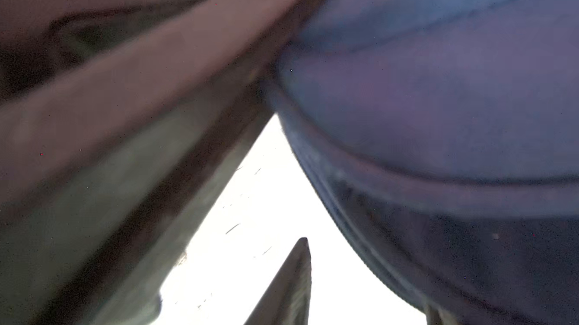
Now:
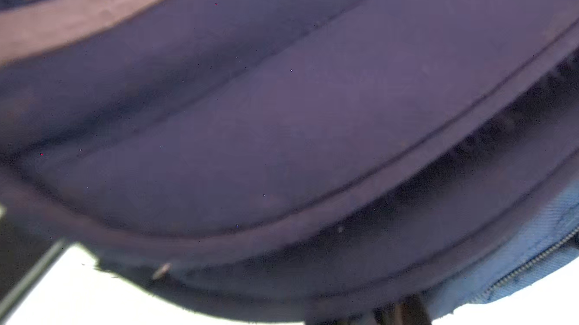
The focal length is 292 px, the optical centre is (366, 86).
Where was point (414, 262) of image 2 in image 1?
moved
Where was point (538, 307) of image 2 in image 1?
out of view
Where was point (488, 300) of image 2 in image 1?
out of view
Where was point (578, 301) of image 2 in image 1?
out of view
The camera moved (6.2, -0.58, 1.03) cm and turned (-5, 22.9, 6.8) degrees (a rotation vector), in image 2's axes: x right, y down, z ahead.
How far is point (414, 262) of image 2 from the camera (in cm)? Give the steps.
Match in image 1: it moved, so can't triangulate
Depth by eye ≈ 6.5 cm
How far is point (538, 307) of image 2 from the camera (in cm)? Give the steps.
Match in image 1: out of view, so can't triangulate
Depth by eye ≈ 20.4 cm
